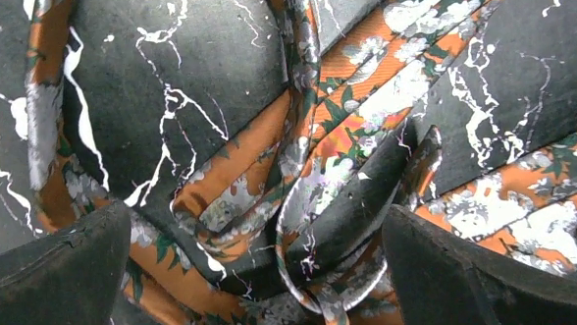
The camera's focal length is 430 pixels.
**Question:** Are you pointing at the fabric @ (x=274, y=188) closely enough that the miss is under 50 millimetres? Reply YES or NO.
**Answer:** YES

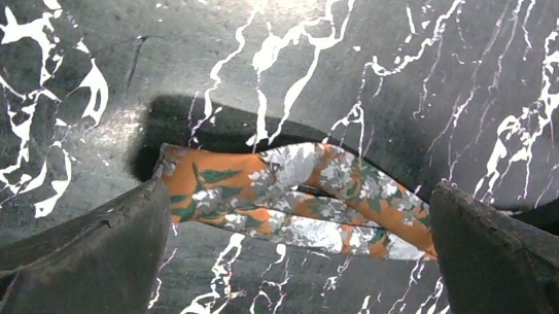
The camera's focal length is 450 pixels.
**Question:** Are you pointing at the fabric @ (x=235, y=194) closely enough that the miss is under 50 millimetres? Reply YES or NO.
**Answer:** NO

